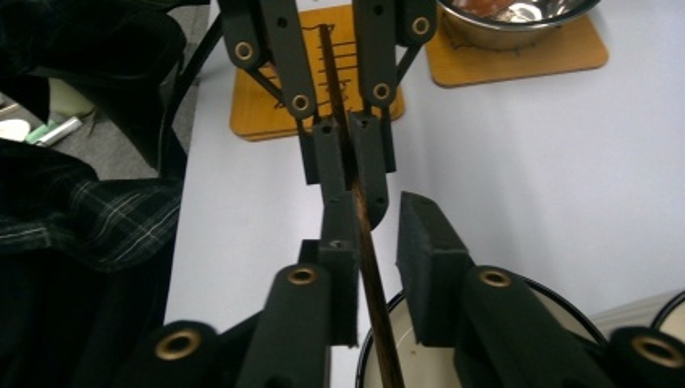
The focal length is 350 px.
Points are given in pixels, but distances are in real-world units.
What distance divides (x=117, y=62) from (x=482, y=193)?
33.1 centimetres

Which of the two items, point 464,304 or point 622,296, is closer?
point 464,304

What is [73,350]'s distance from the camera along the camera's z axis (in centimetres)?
26.5

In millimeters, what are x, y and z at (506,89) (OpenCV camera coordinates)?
(133, -84, 283)

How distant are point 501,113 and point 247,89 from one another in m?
0.21

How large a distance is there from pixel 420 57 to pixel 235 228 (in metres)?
0.22

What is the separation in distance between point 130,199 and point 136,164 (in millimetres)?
1003

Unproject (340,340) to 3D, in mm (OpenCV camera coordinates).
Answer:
(0, 29, 70)

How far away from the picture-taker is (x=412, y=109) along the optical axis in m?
0.29

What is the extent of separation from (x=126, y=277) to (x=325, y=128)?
266mm

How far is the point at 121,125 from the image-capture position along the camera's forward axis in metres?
0.45

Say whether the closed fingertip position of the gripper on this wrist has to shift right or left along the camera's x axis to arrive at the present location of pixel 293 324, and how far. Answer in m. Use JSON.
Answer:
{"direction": "left", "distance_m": 0.017}

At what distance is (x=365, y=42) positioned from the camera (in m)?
0.11

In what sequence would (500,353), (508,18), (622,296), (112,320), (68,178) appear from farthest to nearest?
(68,178) → (508,18) → (112,320) → (622,296) → (500,353)

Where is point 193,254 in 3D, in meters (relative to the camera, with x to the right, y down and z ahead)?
(-0.110, 0.045, 0.257)

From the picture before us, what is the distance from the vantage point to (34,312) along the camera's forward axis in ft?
0.82

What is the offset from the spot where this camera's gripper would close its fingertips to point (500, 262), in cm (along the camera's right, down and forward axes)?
(9.2, 3.7, 11.2)

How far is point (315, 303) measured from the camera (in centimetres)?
6.2

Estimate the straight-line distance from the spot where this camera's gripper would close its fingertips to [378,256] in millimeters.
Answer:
132

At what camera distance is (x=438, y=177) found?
0.844 ft

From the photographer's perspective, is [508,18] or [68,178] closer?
[508,18]

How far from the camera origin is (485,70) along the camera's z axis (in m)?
0.29

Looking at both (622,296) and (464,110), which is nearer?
(622,296)

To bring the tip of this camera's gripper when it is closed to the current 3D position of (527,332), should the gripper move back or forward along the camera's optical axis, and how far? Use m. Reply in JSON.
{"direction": "back", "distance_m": 0.059}

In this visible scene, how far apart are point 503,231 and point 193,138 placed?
259 mm

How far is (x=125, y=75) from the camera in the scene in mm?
311

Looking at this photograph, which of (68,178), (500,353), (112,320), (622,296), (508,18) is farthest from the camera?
(68,178)
